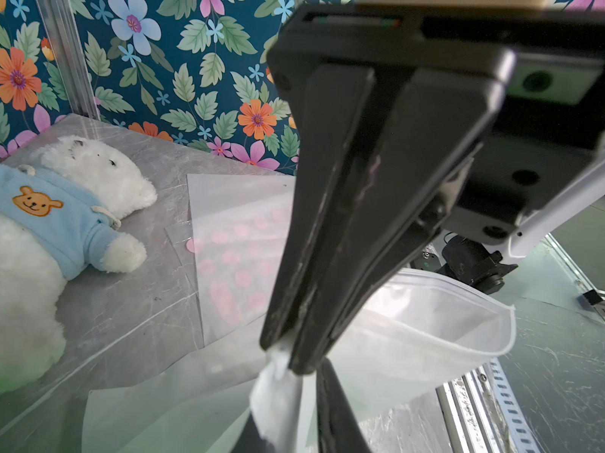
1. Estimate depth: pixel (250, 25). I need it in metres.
0.473 m
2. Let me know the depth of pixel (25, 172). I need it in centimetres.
30.0 cm
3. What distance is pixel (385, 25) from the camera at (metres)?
0.067 m
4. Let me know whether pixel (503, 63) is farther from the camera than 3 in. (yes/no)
no
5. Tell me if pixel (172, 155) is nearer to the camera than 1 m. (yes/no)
yes
